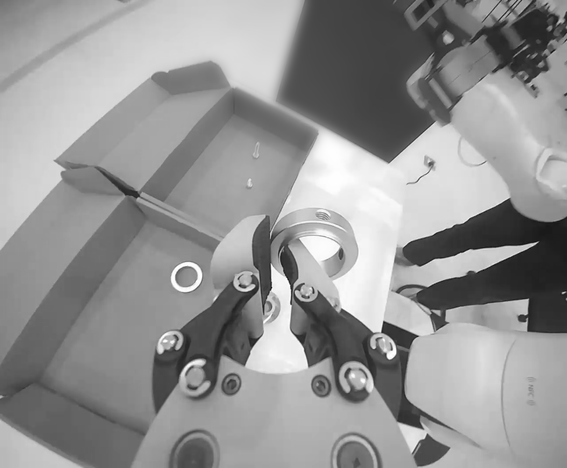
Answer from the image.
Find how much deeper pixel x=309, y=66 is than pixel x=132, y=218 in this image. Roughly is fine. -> That's about 60 centimetres.
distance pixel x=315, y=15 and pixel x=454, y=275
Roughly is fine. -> Straight line: 173 centimetres.
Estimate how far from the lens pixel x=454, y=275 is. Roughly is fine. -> Depth: 144 centimetres.
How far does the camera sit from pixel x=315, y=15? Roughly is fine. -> That's 77 centimetres.
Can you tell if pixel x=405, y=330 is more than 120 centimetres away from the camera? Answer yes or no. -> No
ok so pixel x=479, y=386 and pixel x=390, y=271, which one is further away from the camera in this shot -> That's pixel x=390, y=271.
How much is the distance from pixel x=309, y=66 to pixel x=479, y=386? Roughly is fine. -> About 122 centimetres.
